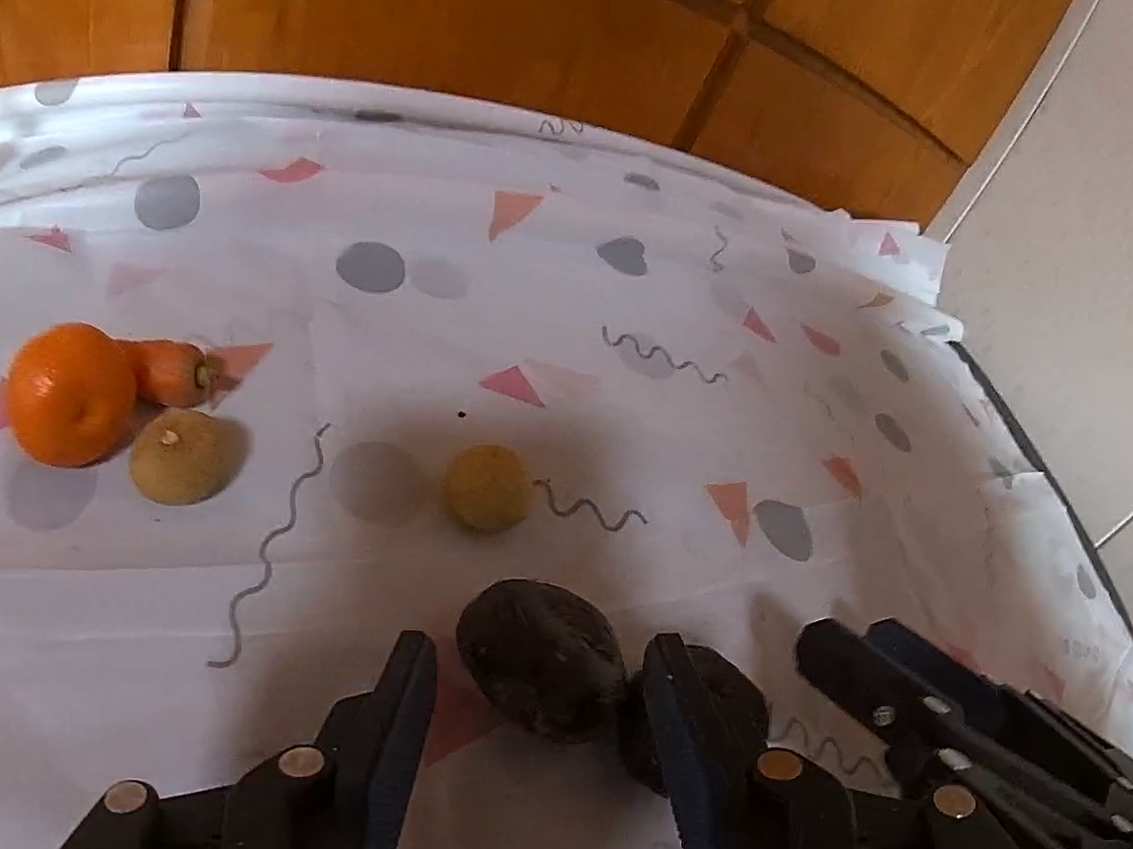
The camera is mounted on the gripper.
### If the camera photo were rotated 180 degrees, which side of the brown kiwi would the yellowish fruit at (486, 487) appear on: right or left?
left

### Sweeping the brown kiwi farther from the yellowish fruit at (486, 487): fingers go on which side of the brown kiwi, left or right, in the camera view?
right

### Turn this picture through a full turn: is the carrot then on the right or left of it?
left

